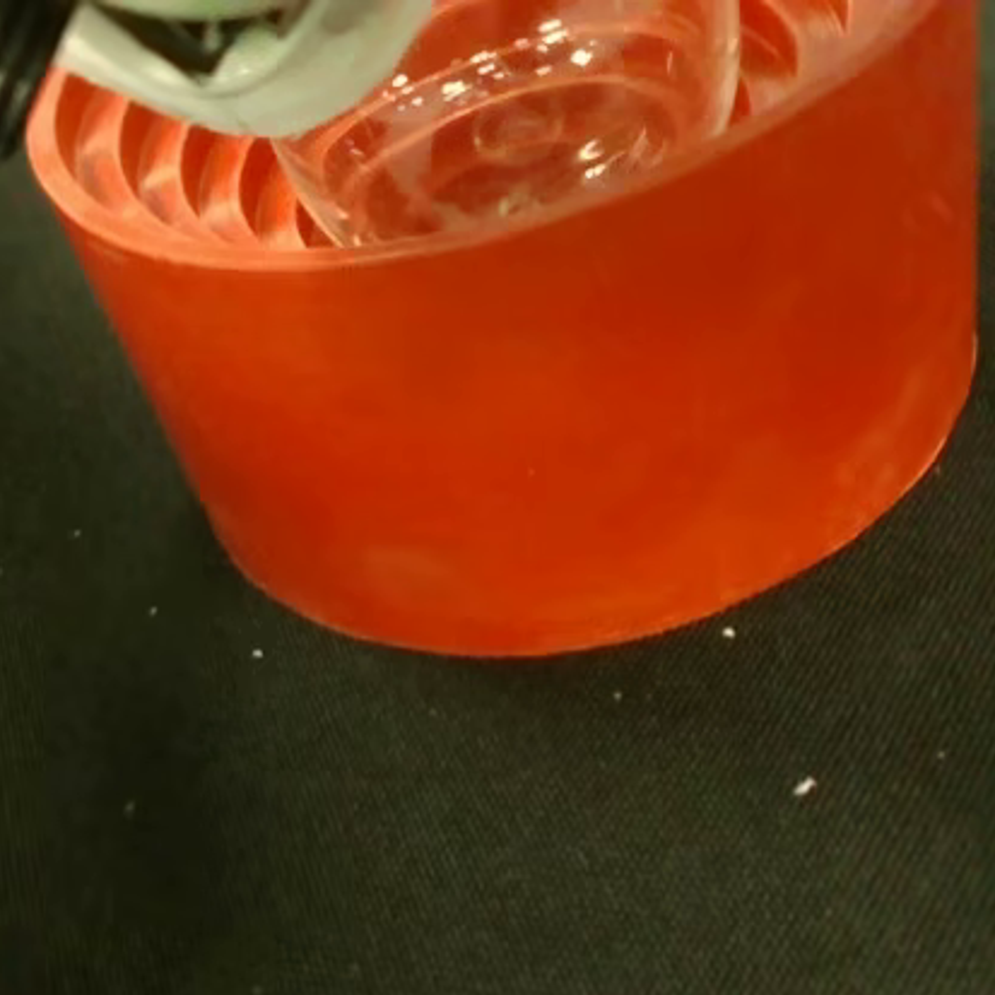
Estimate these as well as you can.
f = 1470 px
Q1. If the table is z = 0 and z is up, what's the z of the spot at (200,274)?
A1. 47 millimetres

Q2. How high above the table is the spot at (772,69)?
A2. 31 millimetres

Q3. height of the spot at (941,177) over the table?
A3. 31 millimetres

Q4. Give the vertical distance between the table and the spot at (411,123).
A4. 35 millimetres

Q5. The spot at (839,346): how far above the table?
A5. 24 millimetres

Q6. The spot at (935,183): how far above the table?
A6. 31 millimetres

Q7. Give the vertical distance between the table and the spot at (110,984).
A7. 0 millimetres

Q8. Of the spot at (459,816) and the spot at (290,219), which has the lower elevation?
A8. the spot at (459,816)

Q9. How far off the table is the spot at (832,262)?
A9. 33 millimetres

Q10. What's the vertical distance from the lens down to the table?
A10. 113 millimetres

